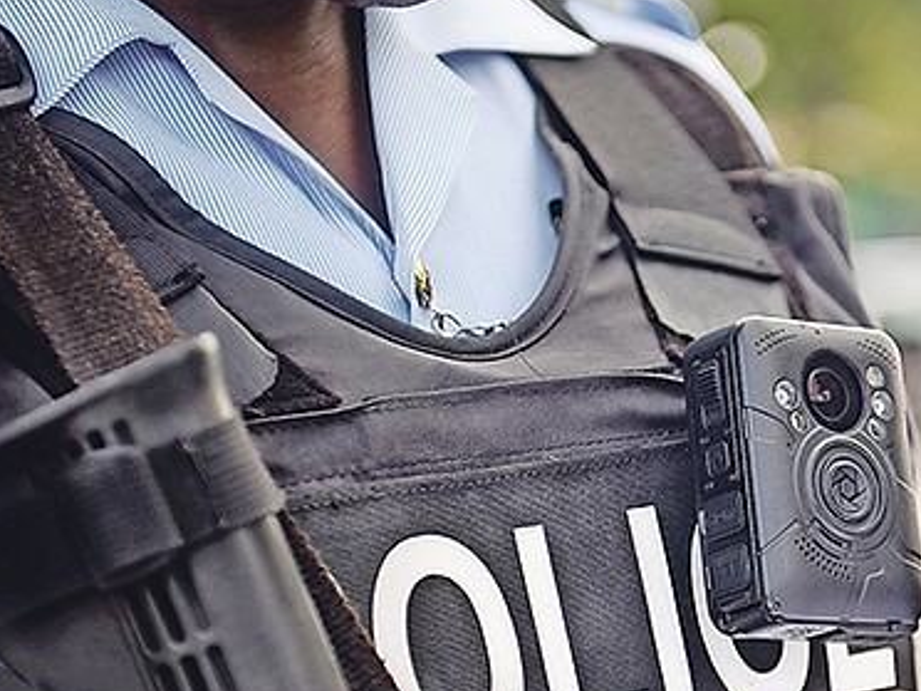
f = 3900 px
dist the black velcro strap located at 664,196 to the shirt collar located at 486,18, in centimeters? 8.1cm.
How far into the scene is the surface at 748,466, counting from the camera, in centimeters? 106.4cm.
Looking at this photo, what's the depth of the body camera, in centimeters? 107.2cm.
Judge whether the shirt collar located at 486,18 lies more than 180cm away from the camera. True or false? False.
Determine whether the black velcro strap located at 664,196 is positioned at a distance of less than 200cm from the camera. True or false? True.
Give the depth of the surface at 394,130 relative to the camera. Answer in centimeters. 109.5cm.
